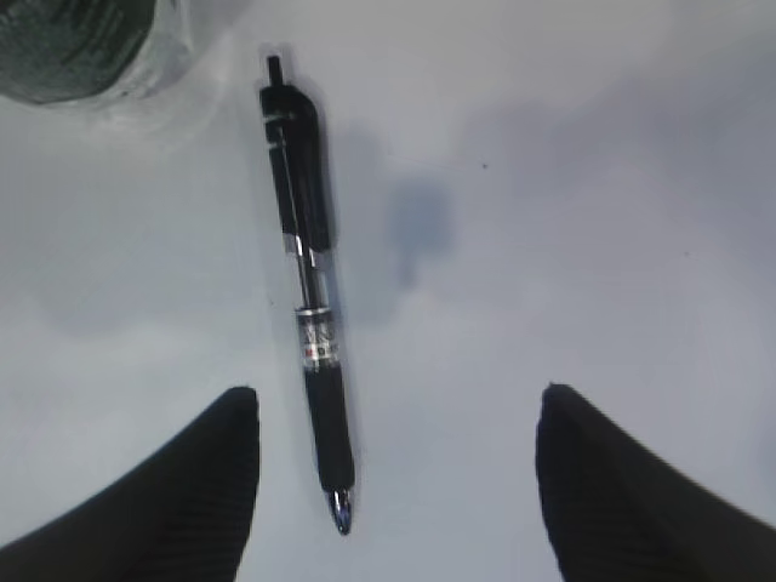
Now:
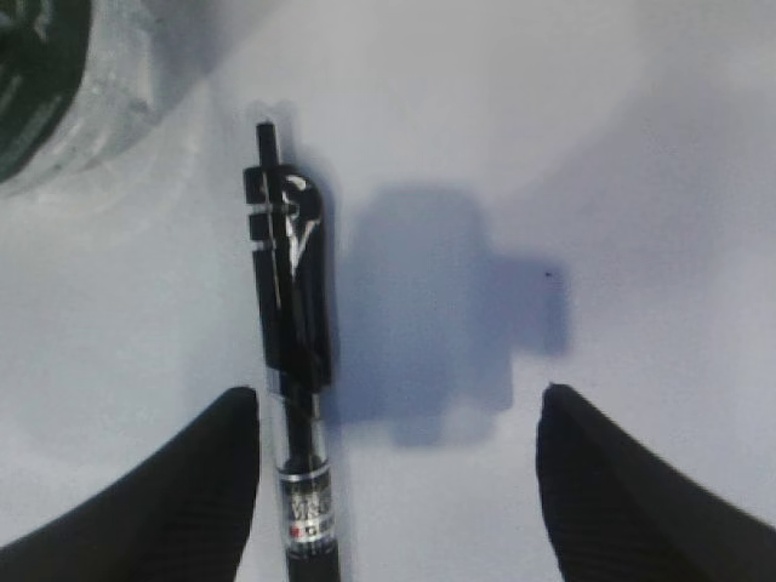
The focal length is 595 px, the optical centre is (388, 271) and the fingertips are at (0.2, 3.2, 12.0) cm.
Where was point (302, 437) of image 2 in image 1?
[311, 281]
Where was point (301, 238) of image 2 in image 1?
[303, 138]
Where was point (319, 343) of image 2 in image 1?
[320, 219]
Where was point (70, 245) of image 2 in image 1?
[136, 152]
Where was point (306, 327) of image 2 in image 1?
[310, 206]
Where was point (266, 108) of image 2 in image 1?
[272, 47]
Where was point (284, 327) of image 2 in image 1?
[294, 203]
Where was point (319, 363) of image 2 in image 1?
[321, 232]
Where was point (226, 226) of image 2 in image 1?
[248, 135]
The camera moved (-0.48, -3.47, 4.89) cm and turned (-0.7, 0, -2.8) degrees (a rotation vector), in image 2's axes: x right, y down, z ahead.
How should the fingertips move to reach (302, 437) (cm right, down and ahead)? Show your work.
Match in image 1: (311, 281)
Lens distortion: small
With the camera's turn undone = (311, 281) rotated by (0.7, 0, 2.8) degrees = (311, 270)
Shift in y = 270 - 437 = -167 px
Pixels from centre = 270 - 271 = -1 px
Depth = (focal length * move down - pixels from centre * move ahead) / shift = (595 * (-3.47) - (-1) * 4.89) / (-167) = (-2064.65 - (-4.89)) / (-167) = -2059.76 / (-167) = 12.3 cm
Right of the camera = (x - centre x) * depth / focal length = (302 - 388) * 12.3 / 595 = -1.8 cm
Down from the camera = (y - centre y) * depth / focal length = (437 - 271) * 12.3 / 595 = 3.4 cm
From the fingertips = (right, down, depth) - fingertips = (-1.8, 3.4, 12.3) - (0.2, 3.2, 12.0) = (-2.0, 0.2, 0.3) cm
If I closed now, would that point be between the fingertips? yes
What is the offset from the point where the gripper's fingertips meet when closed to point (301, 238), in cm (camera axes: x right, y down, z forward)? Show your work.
Match in image 1: (303, 138)
Lens distortion: small
With the camera's turn undone = (303, 138) rotated by (0.7, 0, 2.8) degrees = (310, 126)
Shift in y = 126 - 238 = -112 px
Pixels from centre = 126 - 271 = -145 px
Depth = (focal length * move down - pixels from centre * move ahead) / shift = (595 * (-3.47) - (-145) * 4.89) / (-112) = (-2064.65 - (-709.05)) / (-112) = -1355.6 / (-112) = 12.1 cm
Right of the camera = (x - centre x) * depth / focal length = (301 - 388) * 12.1 / 595 = -1.8 cm
Down from the camera = (y - centre y) * depth / focal length = (238 - 271) * 12.1 / 595 = -0.7 cm
From the fingertips = (right, down, depth) - fingertips = (-1.8, -0.7, 12.1) - (0.2, 3.2, 12.0) = (-2.0, -3.9, 0.1) cm
If I closed now, would that point be between the fingertips? no
